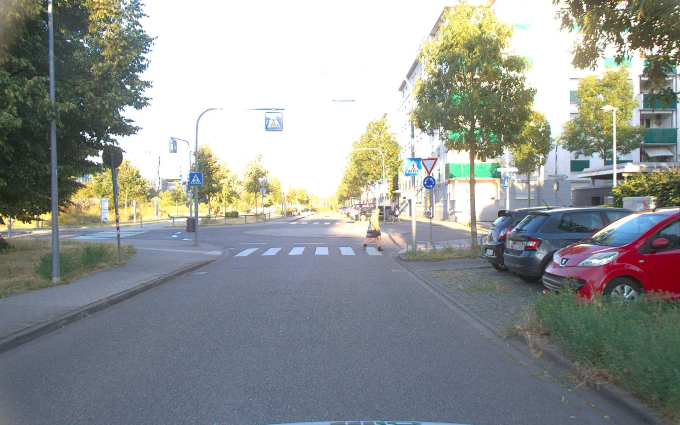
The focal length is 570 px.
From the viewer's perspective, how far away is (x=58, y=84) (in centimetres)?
1271

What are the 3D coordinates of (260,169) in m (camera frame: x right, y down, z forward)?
(-8.59, -3.76, 57.43)

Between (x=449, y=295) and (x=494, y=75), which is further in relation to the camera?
(x=494, y=75)

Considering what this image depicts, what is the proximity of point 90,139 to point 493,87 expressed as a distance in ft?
38.5

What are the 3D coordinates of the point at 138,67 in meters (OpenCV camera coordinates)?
(-4.84, -3.17, 13.40)

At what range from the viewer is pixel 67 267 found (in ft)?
42.7

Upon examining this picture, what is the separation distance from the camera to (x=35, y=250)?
21.6 m

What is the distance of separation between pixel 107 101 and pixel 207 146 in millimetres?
34446

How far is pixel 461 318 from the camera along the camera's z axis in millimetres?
8473

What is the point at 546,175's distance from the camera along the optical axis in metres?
48.4

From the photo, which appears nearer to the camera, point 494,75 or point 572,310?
point 572,310

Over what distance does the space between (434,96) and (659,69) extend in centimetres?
1354

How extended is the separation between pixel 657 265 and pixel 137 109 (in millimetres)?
11771

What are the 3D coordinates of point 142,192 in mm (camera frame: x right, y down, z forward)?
(-22574, -1771, 63427)

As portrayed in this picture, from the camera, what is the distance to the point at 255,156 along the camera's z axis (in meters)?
58.1

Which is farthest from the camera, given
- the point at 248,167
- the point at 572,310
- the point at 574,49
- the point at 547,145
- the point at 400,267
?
the point at 248,167

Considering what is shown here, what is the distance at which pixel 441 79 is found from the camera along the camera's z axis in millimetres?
20248

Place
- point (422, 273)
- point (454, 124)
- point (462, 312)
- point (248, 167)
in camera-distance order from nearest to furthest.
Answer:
point (462, 312) → point (422, 273) → point (454, 124) → point (248, 167)

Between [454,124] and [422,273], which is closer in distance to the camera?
[422,273]

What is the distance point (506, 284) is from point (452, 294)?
1.53 m

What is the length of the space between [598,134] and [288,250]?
19.5 meters

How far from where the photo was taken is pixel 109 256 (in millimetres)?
16317

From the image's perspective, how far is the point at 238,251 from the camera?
23.8m
